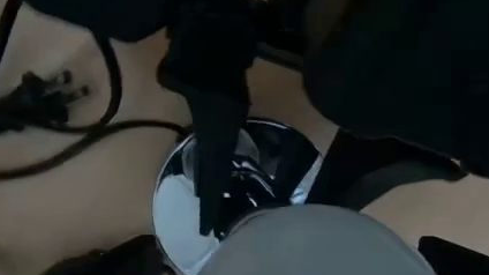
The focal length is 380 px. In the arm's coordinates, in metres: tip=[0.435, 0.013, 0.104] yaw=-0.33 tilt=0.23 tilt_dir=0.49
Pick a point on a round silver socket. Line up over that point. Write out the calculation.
Round silver socket: at (181, 201)
Where the gripper would land: (286, 249)
Offset right in the picture ~ -0.032 m
Offset up in the picture ~ -0.009 m, ignoring height (the point only appears above the landing spot because of the viewpoint)
Picture right, in the arm's axes = (cos(yaw), sin(yaw)) = (cos(-0.33), sin(-0.33)) = (0.946, -0.324)
Picture up, in the arm's axes = (-sin(yaw), cos(yaw)) = (0.324, 0.946)
Move = offset right * picture right + offset up * picture up = -0.032 * (0.946, -0.324) + (-0.009) * (0.324, 0.946) = (-0.033, 0.002) m
Goal = tip + move = (0.435, 0.013) + (-0.033, 0.002) = (0.402, 0.015) m
Length of the move = sqrt((-0.033)**2 + 0.002**2) = 0.033 m
Lined up already (within 0.02 m)? 0.033 >= 0.02, so no
